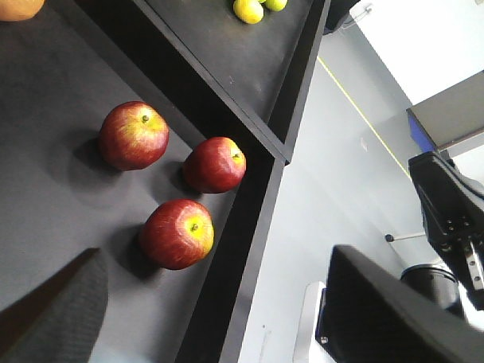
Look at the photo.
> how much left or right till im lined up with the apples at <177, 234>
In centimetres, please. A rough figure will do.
left by 4cm
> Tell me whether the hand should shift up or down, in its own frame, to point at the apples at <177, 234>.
down
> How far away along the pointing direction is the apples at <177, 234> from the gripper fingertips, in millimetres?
~260mm
